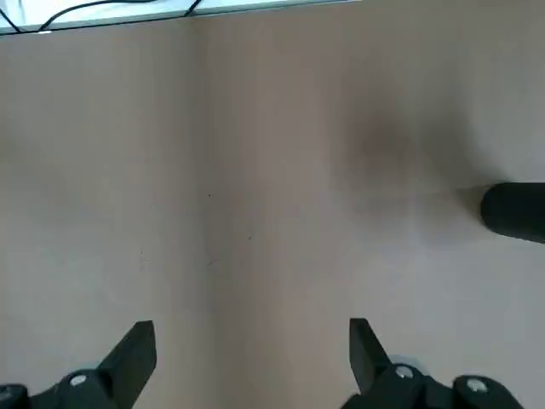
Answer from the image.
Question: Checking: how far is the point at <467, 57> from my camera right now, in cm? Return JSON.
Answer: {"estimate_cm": 56.9}

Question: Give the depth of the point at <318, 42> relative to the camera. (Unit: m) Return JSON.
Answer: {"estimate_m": 0.561}

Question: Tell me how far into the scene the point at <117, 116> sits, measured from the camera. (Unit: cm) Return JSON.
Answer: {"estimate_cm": 55.9}

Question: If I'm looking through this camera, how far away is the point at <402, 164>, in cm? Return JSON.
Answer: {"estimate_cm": 57.9}

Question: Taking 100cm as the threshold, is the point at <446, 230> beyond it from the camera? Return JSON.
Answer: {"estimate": false}

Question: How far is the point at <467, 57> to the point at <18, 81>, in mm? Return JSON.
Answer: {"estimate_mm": 770}

